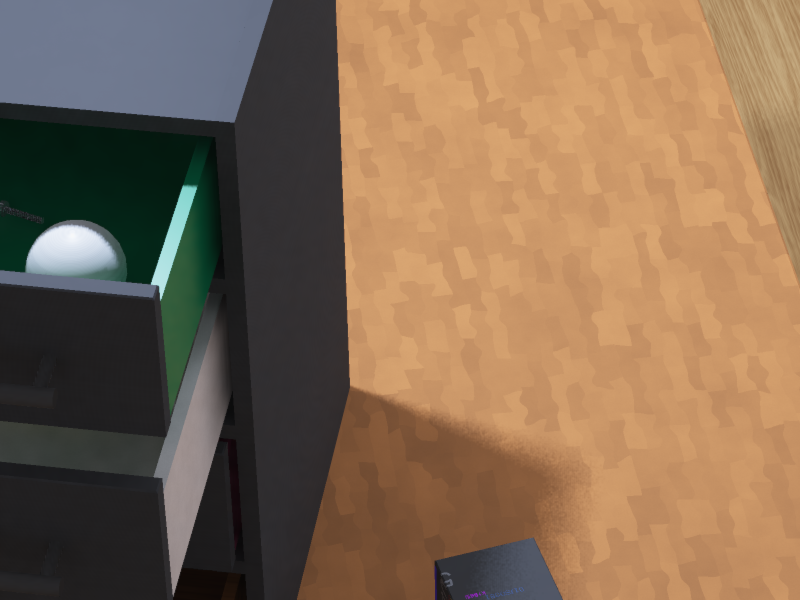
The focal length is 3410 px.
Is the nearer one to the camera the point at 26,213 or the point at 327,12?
the point at 26,213

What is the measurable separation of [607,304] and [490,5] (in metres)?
0.371

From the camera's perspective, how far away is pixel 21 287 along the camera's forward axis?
1.793m

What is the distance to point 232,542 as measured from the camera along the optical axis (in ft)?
6.847

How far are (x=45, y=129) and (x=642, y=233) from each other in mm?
619

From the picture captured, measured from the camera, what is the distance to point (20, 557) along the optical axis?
189.2 centimetres

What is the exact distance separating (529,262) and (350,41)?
0.991ft

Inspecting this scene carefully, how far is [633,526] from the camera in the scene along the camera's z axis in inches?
90.48

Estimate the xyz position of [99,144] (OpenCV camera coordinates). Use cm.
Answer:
(-18.0, -9.3, 203.9)

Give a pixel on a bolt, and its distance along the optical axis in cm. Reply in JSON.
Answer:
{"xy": [18, 213], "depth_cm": 198.3}

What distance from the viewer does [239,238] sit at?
192.6 centimetres

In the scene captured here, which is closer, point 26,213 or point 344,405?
point 26,213

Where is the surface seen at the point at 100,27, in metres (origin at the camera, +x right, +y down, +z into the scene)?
(-0.170, -0.155, 1.938)

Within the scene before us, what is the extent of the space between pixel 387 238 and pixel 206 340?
58.0 centimetres

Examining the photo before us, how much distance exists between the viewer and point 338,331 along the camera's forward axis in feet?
7.632

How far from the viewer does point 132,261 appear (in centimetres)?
195.8

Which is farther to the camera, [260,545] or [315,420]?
[315,420]

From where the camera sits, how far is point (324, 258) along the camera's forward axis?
223.4cm
